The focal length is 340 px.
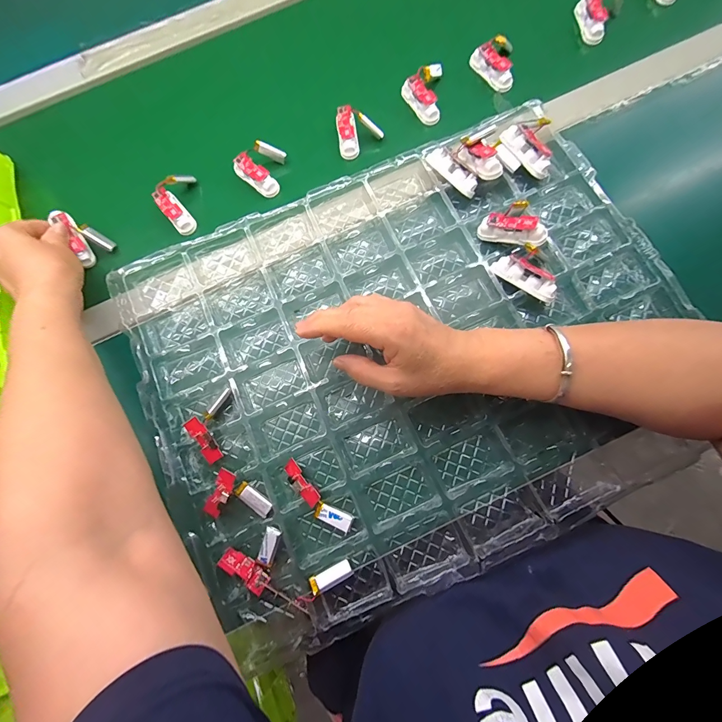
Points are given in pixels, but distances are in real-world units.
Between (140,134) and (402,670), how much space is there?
0.696 meters

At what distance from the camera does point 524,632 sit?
21.8cm

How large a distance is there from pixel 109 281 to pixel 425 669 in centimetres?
41.5

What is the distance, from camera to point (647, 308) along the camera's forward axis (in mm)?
320

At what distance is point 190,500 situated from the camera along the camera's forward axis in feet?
0.966

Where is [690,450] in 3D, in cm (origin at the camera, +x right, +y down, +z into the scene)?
(26.8, 7.3, 27.8)

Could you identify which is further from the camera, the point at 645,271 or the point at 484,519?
the point at 645,271

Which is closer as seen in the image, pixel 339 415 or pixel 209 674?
pixel 209 674

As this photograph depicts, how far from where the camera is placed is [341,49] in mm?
899

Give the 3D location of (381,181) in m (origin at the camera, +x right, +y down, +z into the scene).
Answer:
(0.022, -0.197, 0.374)

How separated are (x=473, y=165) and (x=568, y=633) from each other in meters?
0.387

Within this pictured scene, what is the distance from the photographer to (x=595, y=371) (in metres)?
0.249

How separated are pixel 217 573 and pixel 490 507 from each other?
23.4 cm

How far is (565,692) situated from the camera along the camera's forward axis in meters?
0.194

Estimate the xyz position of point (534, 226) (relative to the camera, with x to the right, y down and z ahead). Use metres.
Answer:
(0.158, -0.123, 0.312)

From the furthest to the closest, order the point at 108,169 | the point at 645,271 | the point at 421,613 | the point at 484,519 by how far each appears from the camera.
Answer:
the point at 108,169 > the point at 645,271 > the point at 484,519 > the point at 421,613

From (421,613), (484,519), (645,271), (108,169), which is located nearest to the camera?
(421,613)

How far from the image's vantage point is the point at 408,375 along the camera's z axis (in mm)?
259

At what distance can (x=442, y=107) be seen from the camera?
3.084 ft

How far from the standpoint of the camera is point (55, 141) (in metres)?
0.444

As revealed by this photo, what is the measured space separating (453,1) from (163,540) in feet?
3.560

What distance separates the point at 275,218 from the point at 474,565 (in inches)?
14.12

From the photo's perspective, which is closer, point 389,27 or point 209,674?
point 209,674
